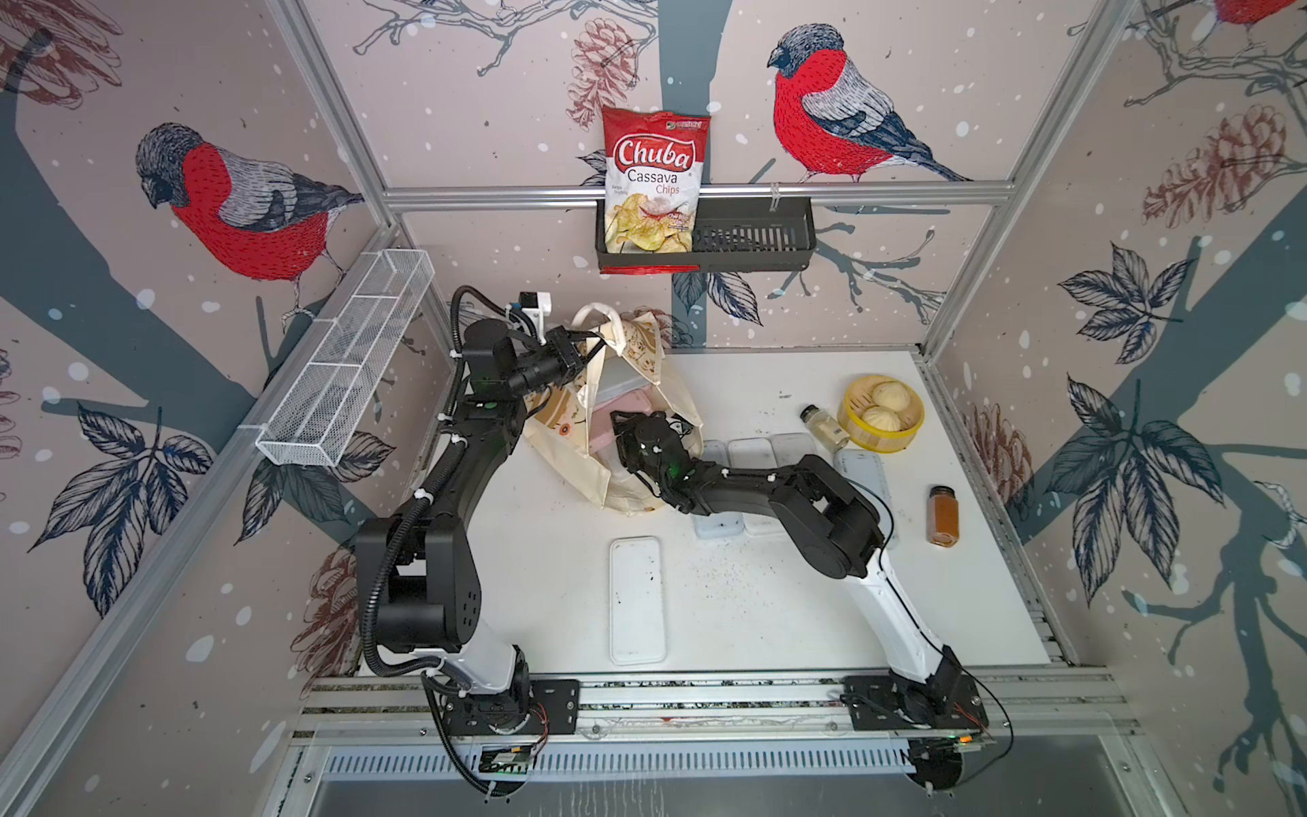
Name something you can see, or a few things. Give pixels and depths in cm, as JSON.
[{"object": "cream canvas tote bag", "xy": [559, 417], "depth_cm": 88.1}, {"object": "white pencil case in bag", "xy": [635, 562], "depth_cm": 86.8}, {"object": "glass spice jar black lid", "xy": [823, 427], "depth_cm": 104.1}, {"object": "white wire mesh shelf", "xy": [378, 314], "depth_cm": 87.1}]
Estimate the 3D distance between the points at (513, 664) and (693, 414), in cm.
47.6
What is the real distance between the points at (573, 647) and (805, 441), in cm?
59.3
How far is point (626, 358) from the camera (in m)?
0.801
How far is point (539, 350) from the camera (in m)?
0.734
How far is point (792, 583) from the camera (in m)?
0.865
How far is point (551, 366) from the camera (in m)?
0.731
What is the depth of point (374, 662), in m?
0.408
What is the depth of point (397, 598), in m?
0.460
